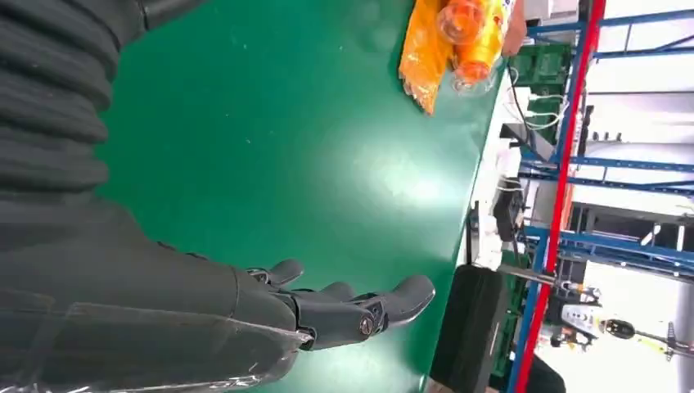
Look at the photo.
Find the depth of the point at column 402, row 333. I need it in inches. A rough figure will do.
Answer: 23 inches.
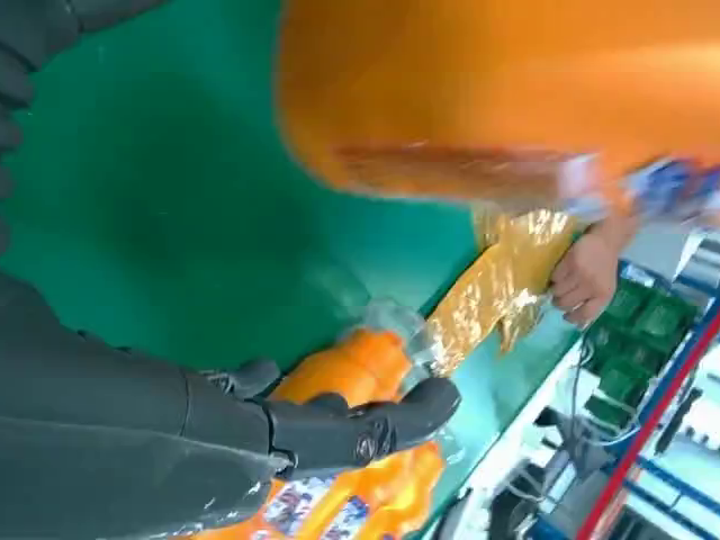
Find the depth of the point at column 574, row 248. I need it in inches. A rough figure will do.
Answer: 26 inches.
